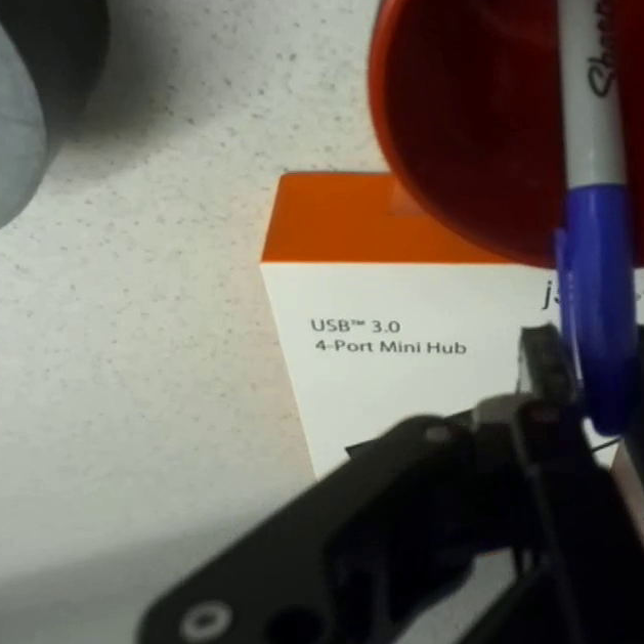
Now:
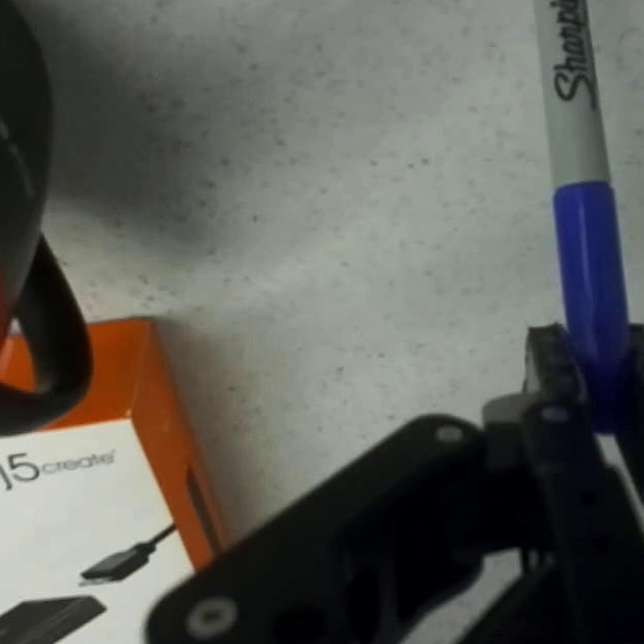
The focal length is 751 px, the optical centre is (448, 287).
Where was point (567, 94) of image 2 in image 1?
moved
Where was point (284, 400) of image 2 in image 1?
out of view
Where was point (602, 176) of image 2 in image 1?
moved
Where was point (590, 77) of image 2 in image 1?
moved
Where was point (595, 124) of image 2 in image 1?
moved
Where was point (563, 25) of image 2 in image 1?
moved
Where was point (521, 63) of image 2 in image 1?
out of view
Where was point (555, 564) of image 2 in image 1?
on the gripper
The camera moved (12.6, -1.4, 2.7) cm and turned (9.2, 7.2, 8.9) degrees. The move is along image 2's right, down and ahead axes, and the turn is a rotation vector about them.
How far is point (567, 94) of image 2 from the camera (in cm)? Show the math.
Match in image 1: it moved, so can't triangulate
Estimated depth ≈ 16.0 cm
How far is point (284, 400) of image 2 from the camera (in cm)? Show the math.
Match in image 1: out of view, so can't triangulate
Estimated depth ≈ 26.8 cm
